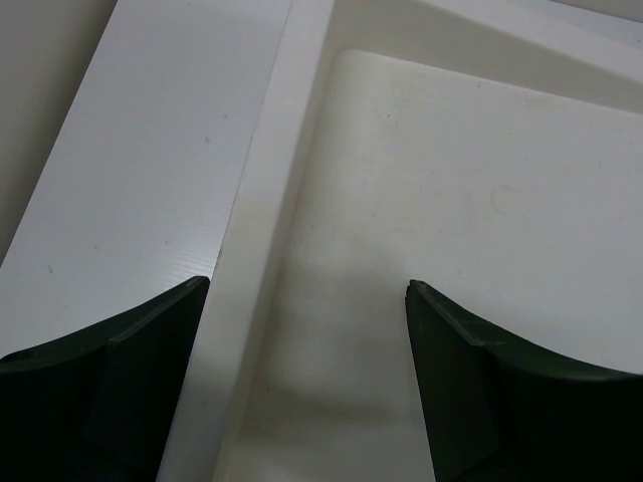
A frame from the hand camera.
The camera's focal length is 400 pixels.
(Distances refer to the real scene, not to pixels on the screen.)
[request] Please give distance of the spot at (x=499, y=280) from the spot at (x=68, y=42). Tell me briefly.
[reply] Close to 501 mm.
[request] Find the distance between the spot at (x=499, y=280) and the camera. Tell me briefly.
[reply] Approximately 149 mm.
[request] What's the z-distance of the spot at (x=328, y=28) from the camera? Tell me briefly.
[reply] Roughly 139 mm.
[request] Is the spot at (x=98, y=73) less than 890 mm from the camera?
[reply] yes
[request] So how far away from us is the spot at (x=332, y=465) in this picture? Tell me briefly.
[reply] Roughly 135 mm from the viewpoint.
